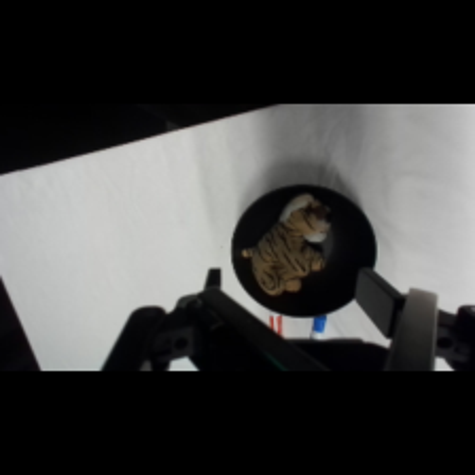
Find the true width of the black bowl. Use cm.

17 centimetres

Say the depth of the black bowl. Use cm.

34 centimetres

